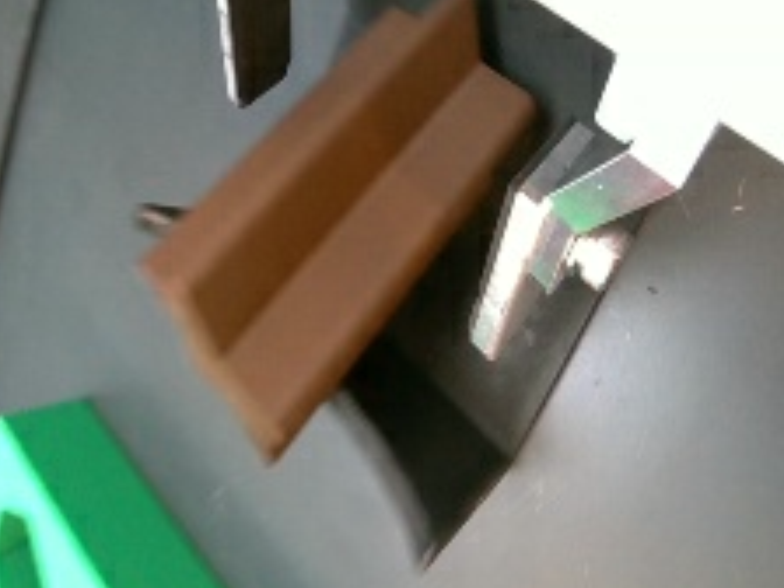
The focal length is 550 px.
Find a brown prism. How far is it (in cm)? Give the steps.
Pixel: (281, 278)
Opposite edges: (200, 366), (490, 71)
Size in pixels = √((490 − 200)² + (366 − 71)²) = 414 px
Real size ≈ 10.2 cm
Depth = focal length × real size / size in pixels = 550 × 10.2 / 414 = 13.6 cm
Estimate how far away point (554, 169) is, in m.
0.109
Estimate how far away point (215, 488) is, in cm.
26.5
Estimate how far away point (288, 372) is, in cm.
12.3
